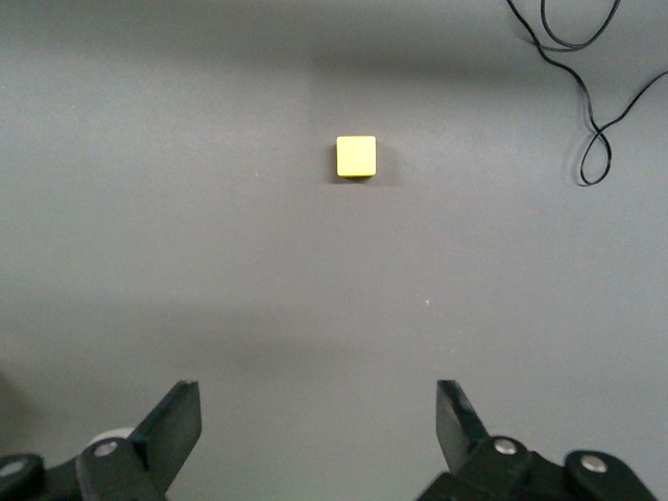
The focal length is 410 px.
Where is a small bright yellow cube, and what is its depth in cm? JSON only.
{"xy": [356, 150], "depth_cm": 52.1}
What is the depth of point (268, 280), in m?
0.601
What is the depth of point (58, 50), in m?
0.572
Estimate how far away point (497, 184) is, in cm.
56.5
